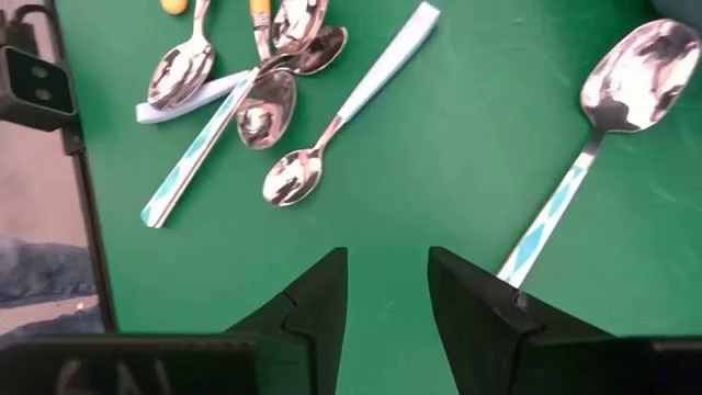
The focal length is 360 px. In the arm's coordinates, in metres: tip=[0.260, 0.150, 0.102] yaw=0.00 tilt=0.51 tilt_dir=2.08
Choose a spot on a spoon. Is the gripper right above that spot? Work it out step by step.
Spoon: at (637, 81)
Spot straight below the gripper: (417, 245)
Offset right in the picture ≈ 0.114 m
Offset up in the picture ≈ 0.084 m
Picture right, in the arm's axes = (cos(yaw), sin(yaw)) = (cos(0.00), sin(0.00)) = (1.000, 0.000)
Picture up, in the arm's axes = (-sin(yaw), cos(yaw)) = (0.000, 1.000)
Move = offset right · picture right + offset up · picture up = 0.114 · (1.000, 0.000) + 0.084 · (0.000, 1.000) = (0.114, 0.084) m
New position = tip + move = (0.260, 0.150) + (0.114, 0.084) = (0.374, 0.234) m
Length of the move = √(0.114² + 0.084²) = 0.142 m
Lined up (within 0.02 m)? 0.142 ≥ 0.02, so no
